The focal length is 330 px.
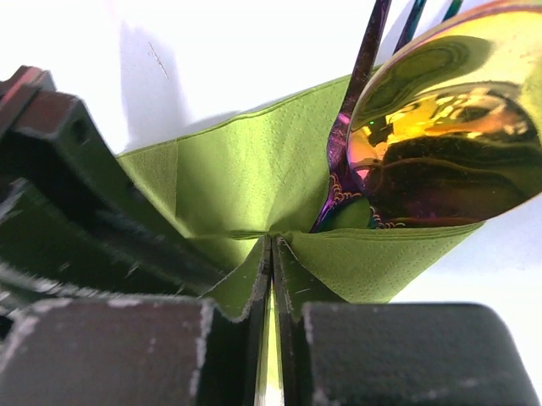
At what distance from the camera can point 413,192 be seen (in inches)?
3.54

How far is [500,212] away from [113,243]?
0.419 ft

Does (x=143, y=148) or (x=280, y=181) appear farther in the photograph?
(x=143, y=148)

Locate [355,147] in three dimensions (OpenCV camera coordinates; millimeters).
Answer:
(23, -16, 93)

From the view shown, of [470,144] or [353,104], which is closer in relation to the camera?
[470,144]

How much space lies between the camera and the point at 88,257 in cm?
10.9

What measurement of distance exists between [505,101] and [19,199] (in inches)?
4.63

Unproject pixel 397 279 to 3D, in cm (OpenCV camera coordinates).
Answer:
(4.0, 2.4, 10.7)

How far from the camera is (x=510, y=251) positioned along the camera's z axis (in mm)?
96

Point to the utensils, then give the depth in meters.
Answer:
(440,127), 0.078 meters

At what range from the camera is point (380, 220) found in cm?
10.2

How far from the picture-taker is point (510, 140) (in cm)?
7.1

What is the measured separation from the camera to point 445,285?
0.11m

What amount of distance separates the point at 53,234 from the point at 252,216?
76mm

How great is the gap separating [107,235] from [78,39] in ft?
0.34

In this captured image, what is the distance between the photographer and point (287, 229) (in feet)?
0.46

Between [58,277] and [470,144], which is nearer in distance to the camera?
[470,144]

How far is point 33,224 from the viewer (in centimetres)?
9.0
